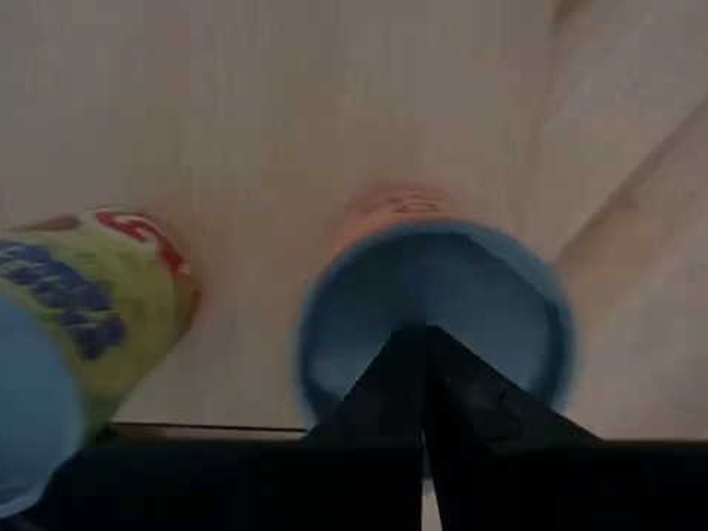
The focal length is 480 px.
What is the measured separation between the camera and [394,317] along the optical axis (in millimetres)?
105

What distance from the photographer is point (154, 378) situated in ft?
0.667

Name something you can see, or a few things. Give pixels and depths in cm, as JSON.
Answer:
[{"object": "blue-topped can", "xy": [379, 295], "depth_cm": 10.4}, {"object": "green-labelled can", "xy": [40, 339], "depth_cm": 11.1}]

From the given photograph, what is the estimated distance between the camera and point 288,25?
0.164m

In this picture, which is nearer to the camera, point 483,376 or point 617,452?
point 617,452

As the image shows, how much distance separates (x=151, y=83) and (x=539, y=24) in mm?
136

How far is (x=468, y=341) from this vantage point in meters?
0.105

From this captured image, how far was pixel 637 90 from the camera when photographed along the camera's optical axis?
207 mm

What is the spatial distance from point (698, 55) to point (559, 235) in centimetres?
9.8

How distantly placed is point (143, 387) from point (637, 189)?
0.788ft

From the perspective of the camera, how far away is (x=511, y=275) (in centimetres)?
10.3

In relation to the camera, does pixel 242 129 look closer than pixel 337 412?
No

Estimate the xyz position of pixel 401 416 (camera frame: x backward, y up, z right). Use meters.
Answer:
(-0.064, -0.021, 0.007)

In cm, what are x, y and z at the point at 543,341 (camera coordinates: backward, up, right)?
(-10.4, -1.7, 4.2)

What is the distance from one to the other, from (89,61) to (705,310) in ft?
0.971

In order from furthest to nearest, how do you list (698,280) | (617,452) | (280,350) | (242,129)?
(698,280), (280,350), (242,129), (617,452)

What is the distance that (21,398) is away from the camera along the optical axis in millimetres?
114

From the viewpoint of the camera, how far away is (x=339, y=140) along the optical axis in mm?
173
